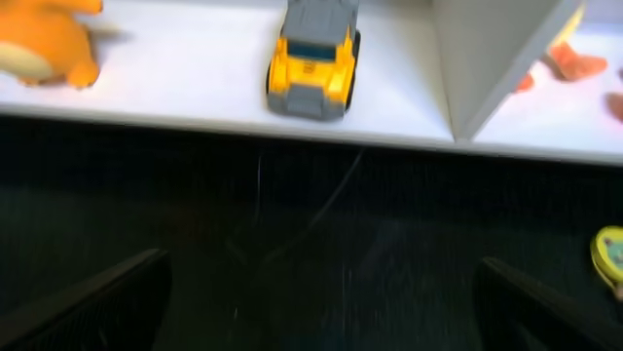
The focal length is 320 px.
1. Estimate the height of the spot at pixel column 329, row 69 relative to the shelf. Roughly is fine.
It's 45 mm up.
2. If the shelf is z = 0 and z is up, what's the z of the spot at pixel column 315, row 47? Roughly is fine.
It's 58 mm up.
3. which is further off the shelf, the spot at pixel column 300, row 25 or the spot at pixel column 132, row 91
It's the spot at pixel column 300, row 25.
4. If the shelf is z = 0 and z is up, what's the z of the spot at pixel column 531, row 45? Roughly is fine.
Its height is 83 mm.
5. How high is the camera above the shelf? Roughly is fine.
The camera is at 191 mm.
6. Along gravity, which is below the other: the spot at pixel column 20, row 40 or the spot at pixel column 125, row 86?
The spot at pixel column 125, row 86 is lower.
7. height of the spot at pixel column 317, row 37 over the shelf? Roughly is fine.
It's 64 mm up.
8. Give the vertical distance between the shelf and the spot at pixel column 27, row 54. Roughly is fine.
It's 42 mm up.
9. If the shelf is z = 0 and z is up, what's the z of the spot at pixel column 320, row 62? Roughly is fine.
It's 47 mm up.
